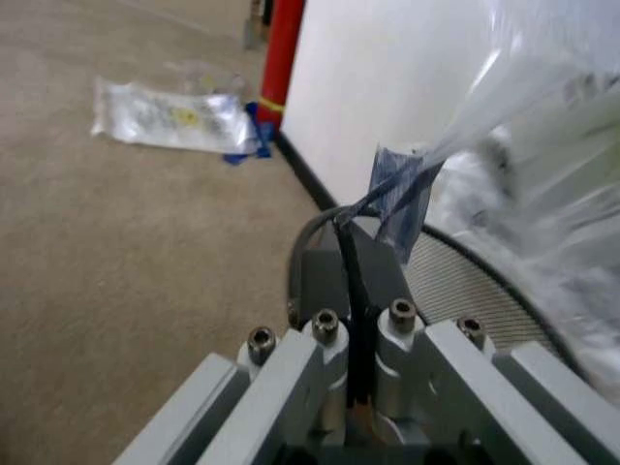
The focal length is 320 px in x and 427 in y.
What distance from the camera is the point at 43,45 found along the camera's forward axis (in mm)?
993

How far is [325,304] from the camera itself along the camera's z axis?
0.094 metres

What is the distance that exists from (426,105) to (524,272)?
292 millimetres

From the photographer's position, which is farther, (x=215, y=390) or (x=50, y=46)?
(x=50, y=46)

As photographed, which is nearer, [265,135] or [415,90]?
[415,90]

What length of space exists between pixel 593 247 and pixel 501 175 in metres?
0.117

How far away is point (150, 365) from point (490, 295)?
41.5 cm

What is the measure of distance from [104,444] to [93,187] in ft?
1.401

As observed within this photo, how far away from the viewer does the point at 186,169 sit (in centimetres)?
78.9

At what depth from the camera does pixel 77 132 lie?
0.739 m

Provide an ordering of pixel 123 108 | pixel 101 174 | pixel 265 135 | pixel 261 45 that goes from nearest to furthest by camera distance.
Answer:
pixel 101 174 < pixel 123 108 < pixel 265 135 < pixel 261 45

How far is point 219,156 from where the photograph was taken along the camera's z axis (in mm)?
895

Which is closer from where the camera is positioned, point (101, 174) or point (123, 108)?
point (101, 174)

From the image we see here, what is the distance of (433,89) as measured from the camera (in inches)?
22.53

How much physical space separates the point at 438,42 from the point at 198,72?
100.4 centimetres

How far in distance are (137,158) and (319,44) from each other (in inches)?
20.53

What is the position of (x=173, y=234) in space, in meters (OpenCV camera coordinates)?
(-0.261, 0.000, 0.616)

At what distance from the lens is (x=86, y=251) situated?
20.40 inches

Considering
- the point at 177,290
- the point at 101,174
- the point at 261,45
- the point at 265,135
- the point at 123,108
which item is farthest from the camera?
the point at 261,45

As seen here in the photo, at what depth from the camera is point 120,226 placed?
22.85 inches

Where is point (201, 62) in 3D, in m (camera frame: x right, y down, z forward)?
(-0.476, -0.582, 1.407)

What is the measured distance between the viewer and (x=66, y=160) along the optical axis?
657mm

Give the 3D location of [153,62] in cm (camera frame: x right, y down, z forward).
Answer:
(-59.9, -50.6, 122.1)
